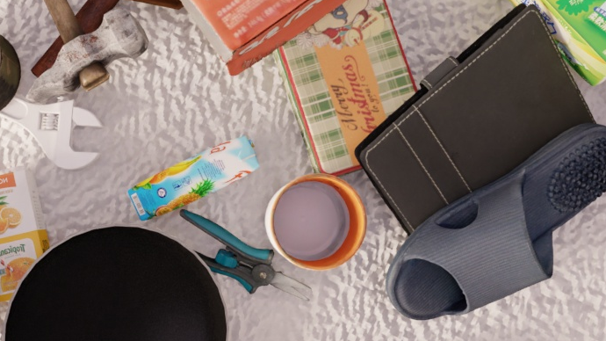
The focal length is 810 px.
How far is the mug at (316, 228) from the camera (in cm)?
73.0
